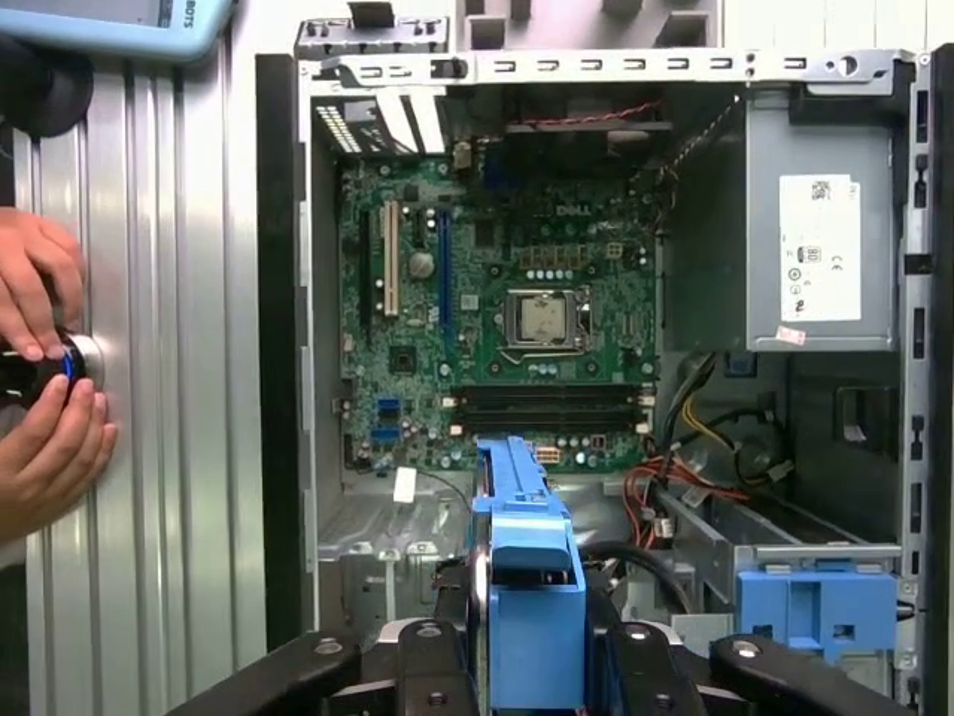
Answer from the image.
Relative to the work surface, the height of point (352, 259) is 16 mm.
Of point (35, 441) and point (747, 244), point (35, 441) is lower.
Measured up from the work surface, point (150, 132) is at 0 mm.
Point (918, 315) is 164 mm above the work surface.
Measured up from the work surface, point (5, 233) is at 46 mm.
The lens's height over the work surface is 474 mm.
